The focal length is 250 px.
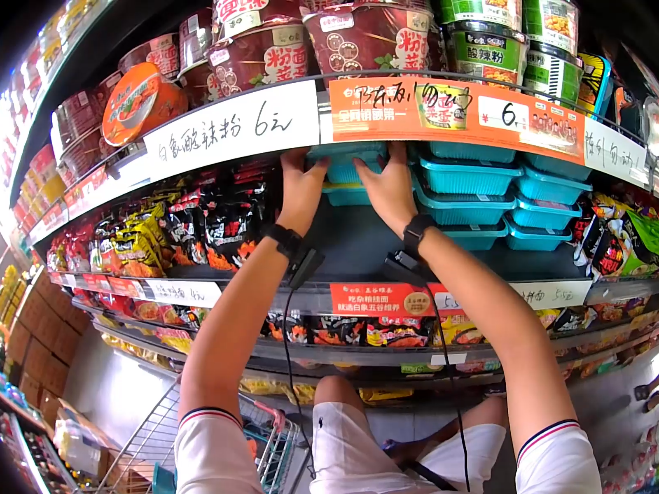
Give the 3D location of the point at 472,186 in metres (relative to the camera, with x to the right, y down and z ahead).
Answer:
(0.230, -0.102, 0.356)

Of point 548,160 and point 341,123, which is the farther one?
point 548,160

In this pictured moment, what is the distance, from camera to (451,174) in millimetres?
347

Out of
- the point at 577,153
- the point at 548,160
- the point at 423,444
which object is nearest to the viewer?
the point at 577,153

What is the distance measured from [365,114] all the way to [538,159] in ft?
1.057

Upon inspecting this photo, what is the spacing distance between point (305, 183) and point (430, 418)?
1.184 m

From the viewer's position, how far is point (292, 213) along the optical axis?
1.142 ft

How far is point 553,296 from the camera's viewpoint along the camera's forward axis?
338mm

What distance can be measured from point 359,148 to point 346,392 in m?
0.632

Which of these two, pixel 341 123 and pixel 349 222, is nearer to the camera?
pixel 341 123

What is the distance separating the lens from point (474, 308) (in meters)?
0.290

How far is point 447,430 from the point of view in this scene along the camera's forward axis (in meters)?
0.601

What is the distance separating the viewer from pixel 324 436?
1.735 ft

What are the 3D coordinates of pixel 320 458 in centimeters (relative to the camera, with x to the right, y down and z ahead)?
(-3.7, 54.7, 48.9)

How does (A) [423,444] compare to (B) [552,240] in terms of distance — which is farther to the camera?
(A) [423,444]

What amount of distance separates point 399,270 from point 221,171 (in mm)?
521

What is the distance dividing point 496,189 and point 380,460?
27.30 inches

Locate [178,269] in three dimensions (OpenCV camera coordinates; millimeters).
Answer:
(-384, 48, 556)

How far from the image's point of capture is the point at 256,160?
24.26 inches

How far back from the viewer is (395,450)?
745mm

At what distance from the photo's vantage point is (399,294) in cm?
40.0

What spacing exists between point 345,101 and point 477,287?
0.268 meters

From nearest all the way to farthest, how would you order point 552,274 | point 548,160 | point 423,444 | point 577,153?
point 577,153 → point 548,160 → point 552,274 → point 423,444
